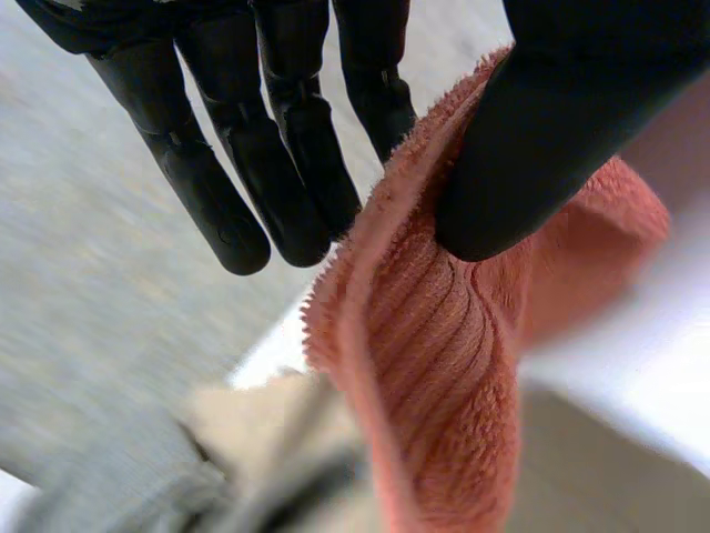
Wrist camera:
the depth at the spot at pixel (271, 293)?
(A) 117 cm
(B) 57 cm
(B)
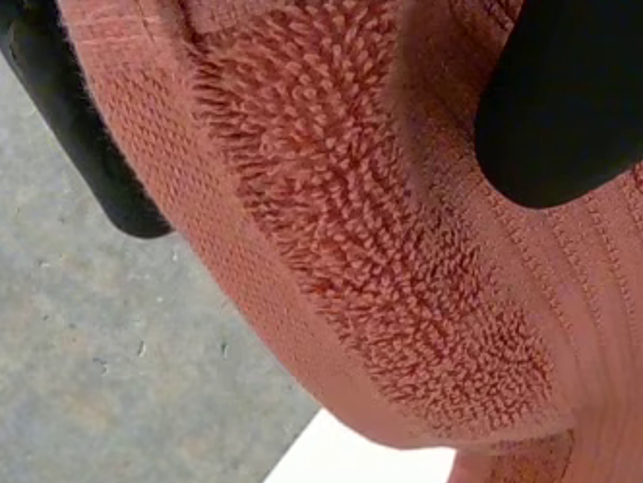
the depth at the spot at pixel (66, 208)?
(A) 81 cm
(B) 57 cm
(B)
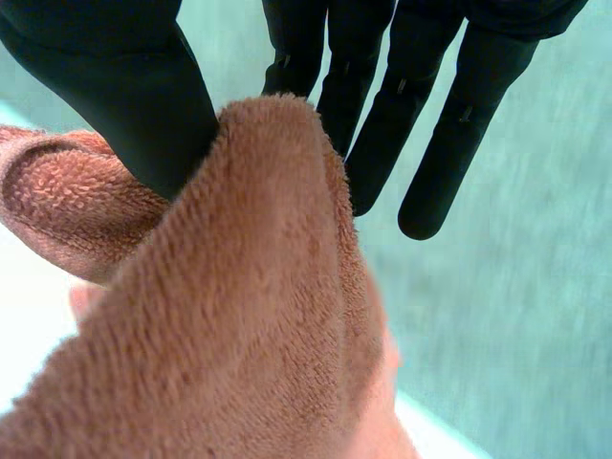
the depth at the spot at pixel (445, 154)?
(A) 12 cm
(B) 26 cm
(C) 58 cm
(A)
